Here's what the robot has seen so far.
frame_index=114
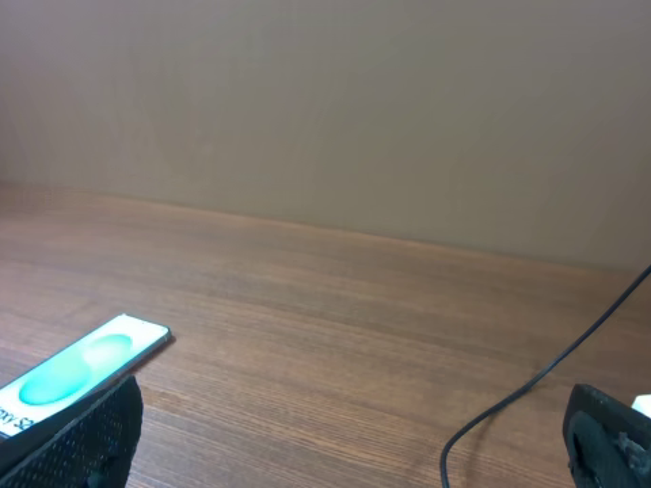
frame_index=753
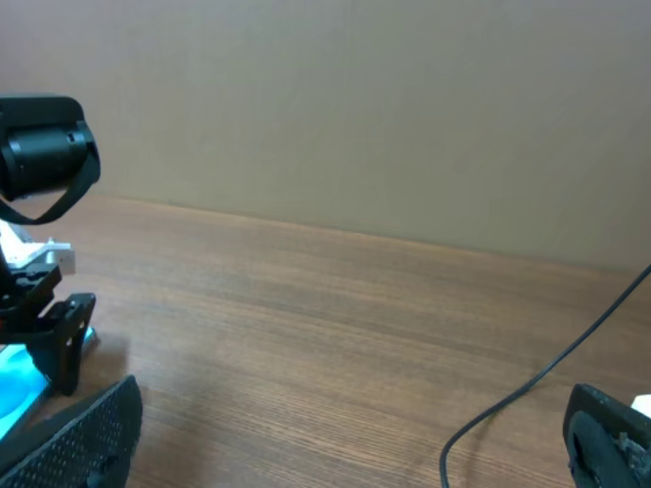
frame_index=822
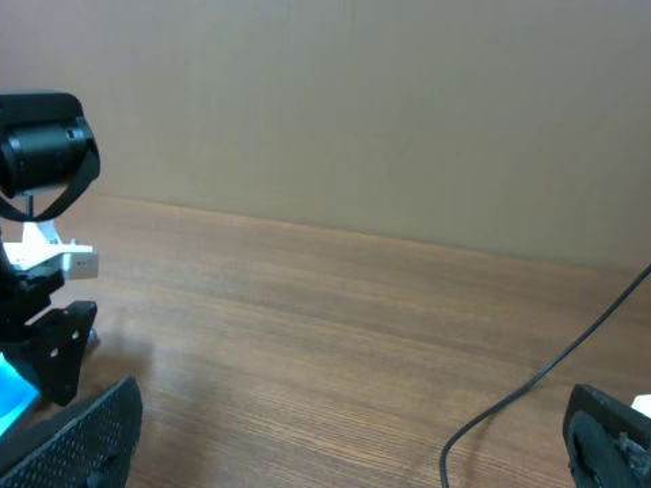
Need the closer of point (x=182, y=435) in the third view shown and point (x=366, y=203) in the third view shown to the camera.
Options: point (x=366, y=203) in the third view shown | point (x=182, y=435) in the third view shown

point (x=182, y=435) in the third view shown

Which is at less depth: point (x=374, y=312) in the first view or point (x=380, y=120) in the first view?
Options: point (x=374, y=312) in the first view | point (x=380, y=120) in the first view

point (x=374, y=312) in the first view

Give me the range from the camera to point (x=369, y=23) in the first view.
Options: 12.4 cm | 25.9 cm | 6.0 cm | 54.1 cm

54.1 cm

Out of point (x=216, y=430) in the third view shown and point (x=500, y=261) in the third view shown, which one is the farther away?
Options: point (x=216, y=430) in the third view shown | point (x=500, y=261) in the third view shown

point (x=500, y=261) in the third view shown

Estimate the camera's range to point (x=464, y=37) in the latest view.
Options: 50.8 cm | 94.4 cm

50.8 cm

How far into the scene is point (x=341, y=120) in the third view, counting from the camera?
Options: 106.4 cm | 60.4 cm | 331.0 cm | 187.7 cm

60.4 cm

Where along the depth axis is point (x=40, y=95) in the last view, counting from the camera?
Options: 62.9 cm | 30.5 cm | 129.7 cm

30.5 cm

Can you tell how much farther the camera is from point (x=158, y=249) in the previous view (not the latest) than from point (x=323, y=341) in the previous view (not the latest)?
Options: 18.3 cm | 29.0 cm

18.3 cm

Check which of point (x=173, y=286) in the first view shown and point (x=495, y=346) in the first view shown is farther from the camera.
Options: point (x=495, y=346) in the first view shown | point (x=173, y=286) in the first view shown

point (x=173, y=286) in the first view shown

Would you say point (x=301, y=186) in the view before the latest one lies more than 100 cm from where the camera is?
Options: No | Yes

No

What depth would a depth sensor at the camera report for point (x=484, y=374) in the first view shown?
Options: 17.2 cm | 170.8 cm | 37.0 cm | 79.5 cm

37.0 cm

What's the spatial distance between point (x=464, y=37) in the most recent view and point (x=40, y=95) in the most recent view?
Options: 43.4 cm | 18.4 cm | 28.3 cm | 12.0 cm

43.4 cm

